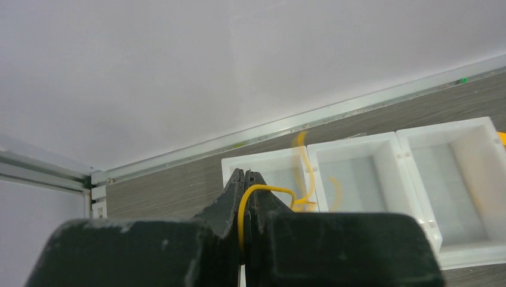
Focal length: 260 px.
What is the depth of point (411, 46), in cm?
35.9
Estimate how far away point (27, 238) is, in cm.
37.1
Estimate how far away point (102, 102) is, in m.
0.309
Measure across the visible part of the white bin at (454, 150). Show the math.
Real size ≈ 18.1 cm
Opposite edges: (448, 123), (469, 265)
Apparent size = sqrt((469 - 448)^2 + (265 - 123)^2) = 144 px
